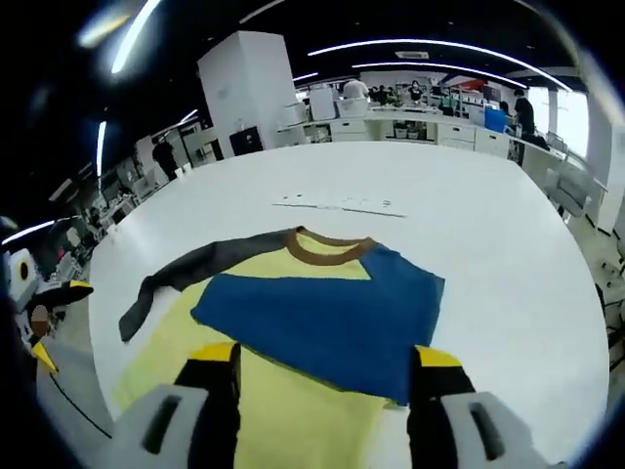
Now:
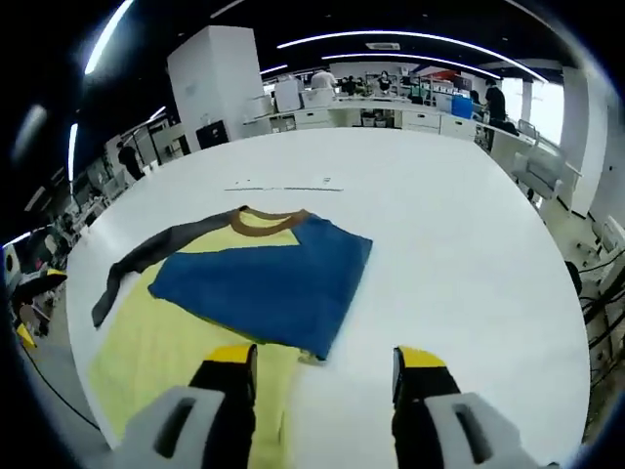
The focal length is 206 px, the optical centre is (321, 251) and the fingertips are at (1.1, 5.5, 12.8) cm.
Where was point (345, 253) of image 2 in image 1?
[419, 292]
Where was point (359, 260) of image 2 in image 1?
[435, 301]
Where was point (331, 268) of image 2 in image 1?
[406, 308]
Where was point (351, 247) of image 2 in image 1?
[425, 286]
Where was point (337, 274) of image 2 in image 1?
[413, 316]
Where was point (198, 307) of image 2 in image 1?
[251, 340]
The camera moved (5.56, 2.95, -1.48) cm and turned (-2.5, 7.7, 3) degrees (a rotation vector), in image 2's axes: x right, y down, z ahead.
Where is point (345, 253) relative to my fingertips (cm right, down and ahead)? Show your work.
Match in image 1: (419, 292)
Lens distortion: too large to triangulate
Depth ≈ 24.1 cm
Right of the camera = (x - centre x) * depth / focal length = (345 - 321) * 24.1 / 206 = 2.8 cm
Down from the camera = (y - centre y) * depth / focal length = (253 - 251) * 24.1 / 206 = 0.2 cm
Offset = (right, down, depth) - fingertips = (2.8, 0.2, 24.1) - (1.1, 5.5, 12.8) = (1.7, -5.3, 11.3) cm
If I closed now, would that point be between the fingertips? no
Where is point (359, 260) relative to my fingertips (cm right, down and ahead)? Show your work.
Match in image 1: (435, 301)
Lens distortion: too large to triangulate
Depth ≈ 23.0 cm
Right of the camera ≈ 4.4 cm
Down from the camera ≈ 1.0 cm
Offset = (right, down, depth) - fingertips = (4.4, 1.0, 23.0) - (1.1, 5.5, 12.8) = (3.3, -4.5, 10.2) cm
If I closed now, would that point be between the fingertips? no
